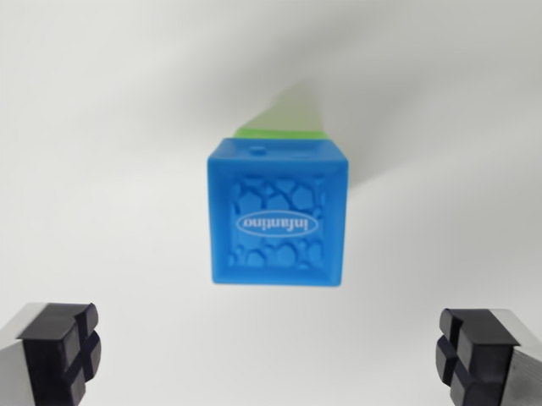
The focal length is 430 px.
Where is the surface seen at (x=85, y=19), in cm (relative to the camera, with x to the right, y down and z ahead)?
(-10.8, -10.4, 24.3)

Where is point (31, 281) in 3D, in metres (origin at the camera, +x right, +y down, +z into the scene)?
(-0.168, 0.053, 0.295)

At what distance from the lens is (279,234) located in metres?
0.17

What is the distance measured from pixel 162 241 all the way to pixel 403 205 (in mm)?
159

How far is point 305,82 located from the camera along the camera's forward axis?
0.827ft

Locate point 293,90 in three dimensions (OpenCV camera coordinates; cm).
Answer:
(0.9, -6.8, 25.4)

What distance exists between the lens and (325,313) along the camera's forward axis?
0.30 meters

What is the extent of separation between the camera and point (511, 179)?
0.881 feet

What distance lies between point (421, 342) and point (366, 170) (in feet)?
0.44

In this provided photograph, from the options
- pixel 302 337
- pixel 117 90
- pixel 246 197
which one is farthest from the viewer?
pixel 302 337

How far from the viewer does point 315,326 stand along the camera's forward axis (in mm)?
303

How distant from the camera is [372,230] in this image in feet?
0.92

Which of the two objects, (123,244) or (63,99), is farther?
(123,244)

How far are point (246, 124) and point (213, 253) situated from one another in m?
0.11

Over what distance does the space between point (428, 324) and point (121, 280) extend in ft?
0.70

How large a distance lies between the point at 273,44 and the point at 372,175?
9.9 cm

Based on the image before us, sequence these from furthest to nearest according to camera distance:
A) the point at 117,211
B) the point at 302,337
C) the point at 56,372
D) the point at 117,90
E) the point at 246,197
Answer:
1. the point at 302,337
2. the point at 117,211
3. the point at 117,90
4. the point at 246,197
5. the point at 56,372

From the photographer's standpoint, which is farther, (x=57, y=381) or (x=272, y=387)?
(x=272, y=387)

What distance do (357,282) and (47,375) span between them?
0.744 feet

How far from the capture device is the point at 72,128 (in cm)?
26.2

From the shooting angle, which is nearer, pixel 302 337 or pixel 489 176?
pixel 489 176

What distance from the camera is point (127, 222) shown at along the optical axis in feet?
0.92

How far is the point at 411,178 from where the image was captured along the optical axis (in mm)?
269
